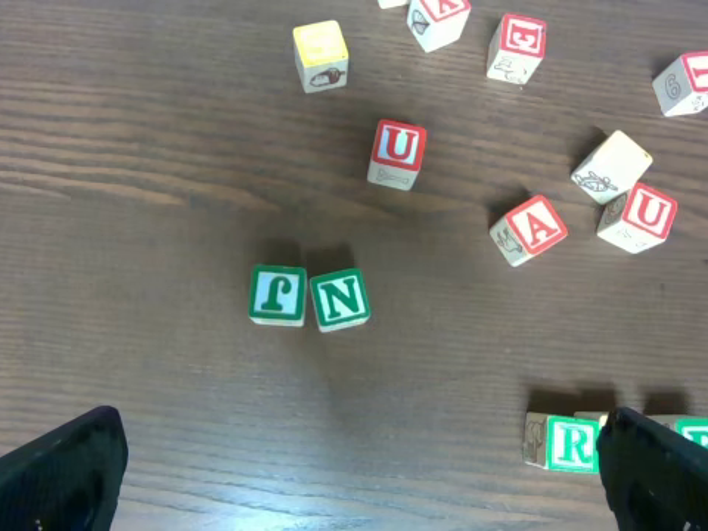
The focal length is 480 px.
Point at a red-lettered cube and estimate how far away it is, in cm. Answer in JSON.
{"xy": [528, 229], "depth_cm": 28.7}
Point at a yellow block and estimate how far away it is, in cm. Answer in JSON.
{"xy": [319, 39], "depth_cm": 30.6}
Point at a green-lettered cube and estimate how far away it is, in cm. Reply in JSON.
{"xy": [276, 292], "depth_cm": 26.7}
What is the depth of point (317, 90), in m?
0.331
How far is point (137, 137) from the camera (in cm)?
31.5
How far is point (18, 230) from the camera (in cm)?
29.5
